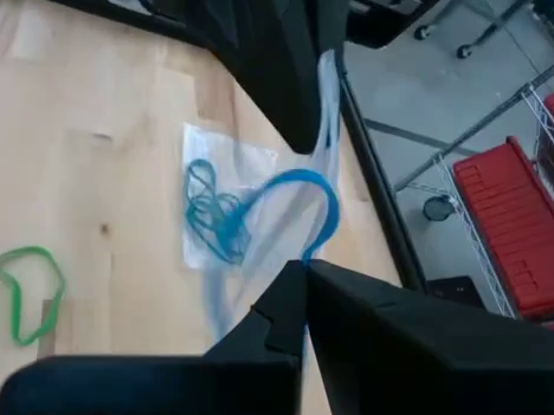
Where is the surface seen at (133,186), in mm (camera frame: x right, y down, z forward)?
(-127, -19, 335)

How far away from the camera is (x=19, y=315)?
0.801ft

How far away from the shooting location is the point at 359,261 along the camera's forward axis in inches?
16.85

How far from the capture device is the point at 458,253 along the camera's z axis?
1.822 m

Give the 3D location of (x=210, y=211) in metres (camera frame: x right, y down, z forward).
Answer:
(-0.064, 0.003, 0.362)

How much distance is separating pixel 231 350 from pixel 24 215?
0.286 metres

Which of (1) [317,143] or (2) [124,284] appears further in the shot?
(2) [124,284]

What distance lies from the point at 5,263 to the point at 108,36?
0.277m

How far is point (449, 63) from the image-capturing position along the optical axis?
315.0cm

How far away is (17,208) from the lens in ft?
0.909

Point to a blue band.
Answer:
(330, 212)

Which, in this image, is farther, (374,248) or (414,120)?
(414,120)

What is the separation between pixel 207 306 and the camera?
312 millimetres

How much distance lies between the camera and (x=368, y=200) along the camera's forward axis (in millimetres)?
495

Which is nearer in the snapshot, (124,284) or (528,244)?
(124,284)

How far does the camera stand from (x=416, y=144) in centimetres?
218.5

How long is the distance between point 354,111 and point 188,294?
14.64 inches

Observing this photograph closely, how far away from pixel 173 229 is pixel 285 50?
249 millimetres
